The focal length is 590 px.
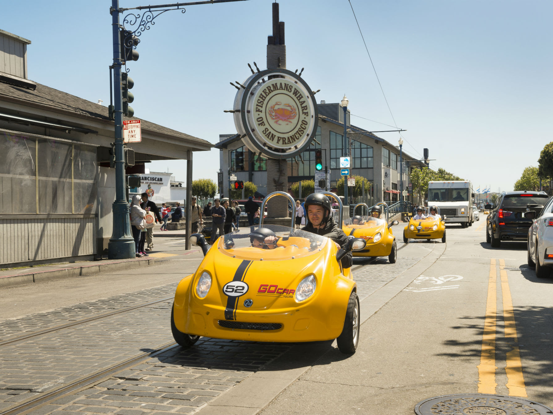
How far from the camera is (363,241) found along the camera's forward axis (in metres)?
6.08

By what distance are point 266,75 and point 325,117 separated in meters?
3.67

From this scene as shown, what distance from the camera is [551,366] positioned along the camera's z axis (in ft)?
15.9

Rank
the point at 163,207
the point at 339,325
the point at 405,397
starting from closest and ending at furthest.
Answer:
the point at 405,397 → the point at 339,325 → the point at 163,207

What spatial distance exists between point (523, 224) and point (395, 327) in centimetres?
1293

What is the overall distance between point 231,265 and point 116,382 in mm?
1425

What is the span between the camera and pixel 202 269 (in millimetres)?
5378

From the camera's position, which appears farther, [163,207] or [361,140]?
[361,140]

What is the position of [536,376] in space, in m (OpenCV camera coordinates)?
(2.02, 1.32, 4.56)

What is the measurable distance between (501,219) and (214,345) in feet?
47.5

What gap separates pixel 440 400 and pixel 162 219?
37.0 metres

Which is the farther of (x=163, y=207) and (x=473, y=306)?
(x=163, y=207)

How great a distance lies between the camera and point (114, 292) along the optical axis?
32.0 ft

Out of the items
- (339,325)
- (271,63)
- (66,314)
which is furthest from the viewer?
(271,63)

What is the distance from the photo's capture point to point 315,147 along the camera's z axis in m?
68.5

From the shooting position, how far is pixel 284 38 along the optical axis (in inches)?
1070

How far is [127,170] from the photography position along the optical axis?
20932mm

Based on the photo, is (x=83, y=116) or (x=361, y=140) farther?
(x=361, y=140)

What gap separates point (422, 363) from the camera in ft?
16.5

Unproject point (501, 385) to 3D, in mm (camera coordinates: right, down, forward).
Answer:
(1675, 1320, 4363)

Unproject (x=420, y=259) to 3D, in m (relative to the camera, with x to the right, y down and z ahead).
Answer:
(3.62, 1.30, 14.76)

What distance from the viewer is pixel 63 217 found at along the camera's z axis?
14150mm

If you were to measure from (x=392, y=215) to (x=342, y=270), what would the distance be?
40.7 meters
